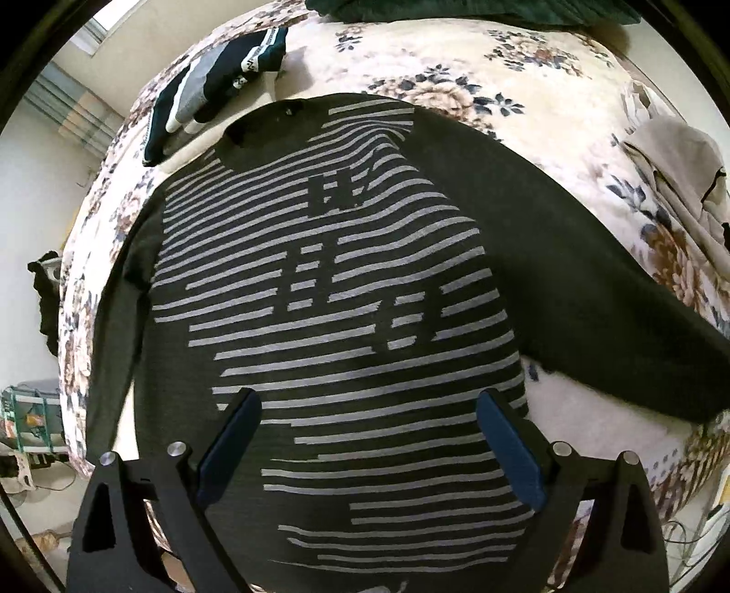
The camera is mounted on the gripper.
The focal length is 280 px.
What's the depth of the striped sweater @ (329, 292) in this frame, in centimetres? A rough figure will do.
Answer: 24
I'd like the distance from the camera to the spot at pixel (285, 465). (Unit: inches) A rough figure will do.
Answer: 8
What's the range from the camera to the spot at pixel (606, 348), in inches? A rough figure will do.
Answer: 7
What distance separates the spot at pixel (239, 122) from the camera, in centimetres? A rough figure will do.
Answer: 30
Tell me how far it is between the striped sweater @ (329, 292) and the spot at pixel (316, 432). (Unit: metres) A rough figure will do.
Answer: 0.12
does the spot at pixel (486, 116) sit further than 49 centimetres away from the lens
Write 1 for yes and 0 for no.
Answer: 0
